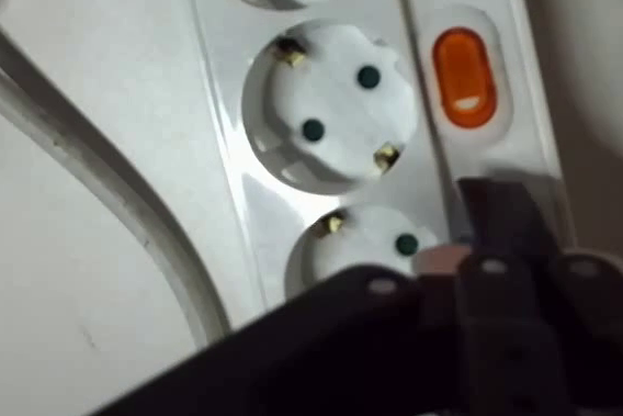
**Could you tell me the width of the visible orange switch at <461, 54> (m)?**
0.012m.

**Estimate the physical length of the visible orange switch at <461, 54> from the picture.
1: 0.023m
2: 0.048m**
1: 0.023m

